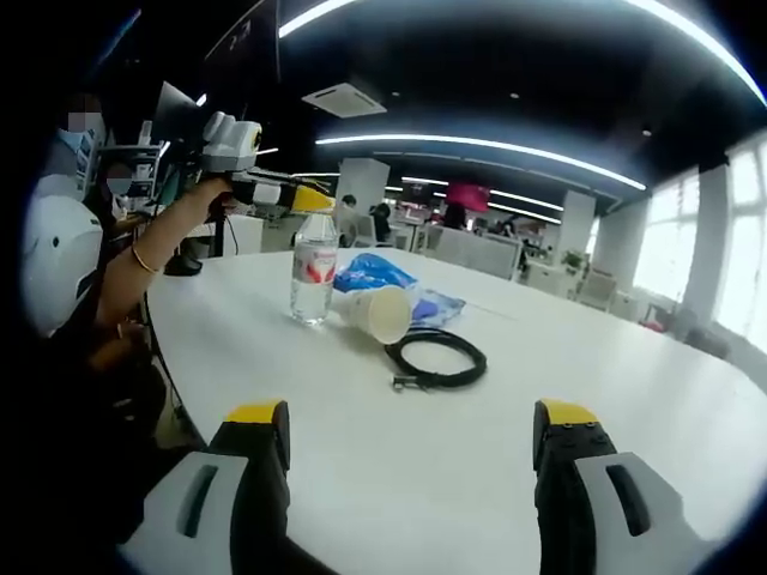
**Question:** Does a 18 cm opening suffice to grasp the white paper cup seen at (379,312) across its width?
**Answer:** yes

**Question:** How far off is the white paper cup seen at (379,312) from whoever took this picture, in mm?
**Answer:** Roughly 309 mm.

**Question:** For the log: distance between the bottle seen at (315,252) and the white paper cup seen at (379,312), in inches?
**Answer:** Straight line: 4.7 in.

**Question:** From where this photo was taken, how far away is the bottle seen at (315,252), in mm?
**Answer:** I'd estimate 323 mm.

